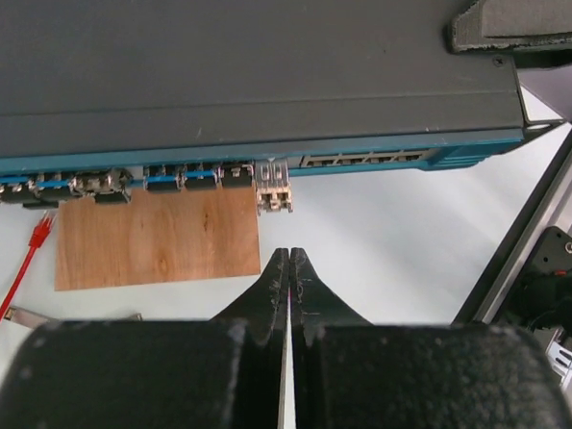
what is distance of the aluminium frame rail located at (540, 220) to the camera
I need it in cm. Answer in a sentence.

Seen from the camera, the aluminium frame rail located at (540, 220) lies at a depth of 49.4 cm.

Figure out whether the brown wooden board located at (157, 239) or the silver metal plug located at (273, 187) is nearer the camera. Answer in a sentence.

When the silver metal plug located at (273, 187) and the brown wooden board located at (157, 239) are compared by distance to the camera, the closer is the silver metal plug.

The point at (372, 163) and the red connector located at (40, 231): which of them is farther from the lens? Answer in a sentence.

As for the point at (372, 163) and the red connector located at (40, 231), the farther away is the red connector located at (40, 231).

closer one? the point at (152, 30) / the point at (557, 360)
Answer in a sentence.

Measured from the camera, the closer of the point at (152, 30) and the point at (557, 360) is the point at (152, 30).

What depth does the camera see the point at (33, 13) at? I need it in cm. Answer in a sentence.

The estimated depth of the point at (33, 13) from the camera is 14.3 cm.

